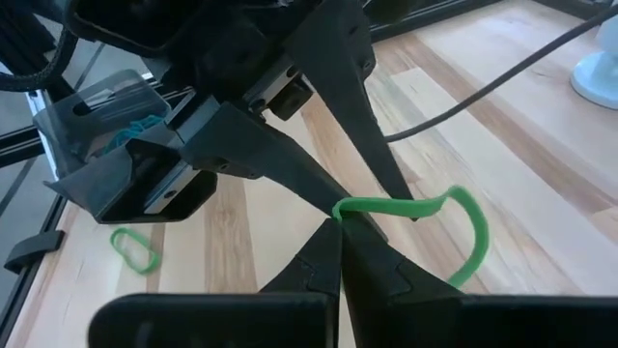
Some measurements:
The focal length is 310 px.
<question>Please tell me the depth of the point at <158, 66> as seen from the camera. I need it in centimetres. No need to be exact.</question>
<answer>12</answer>
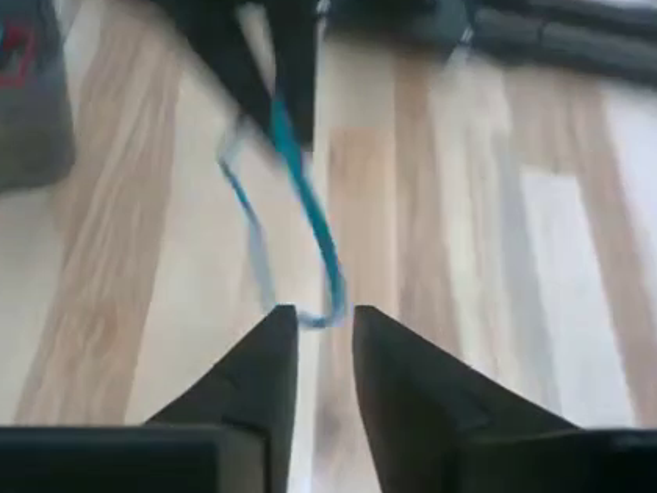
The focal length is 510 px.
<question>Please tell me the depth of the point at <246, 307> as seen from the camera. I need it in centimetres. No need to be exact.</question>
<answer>26</answer>
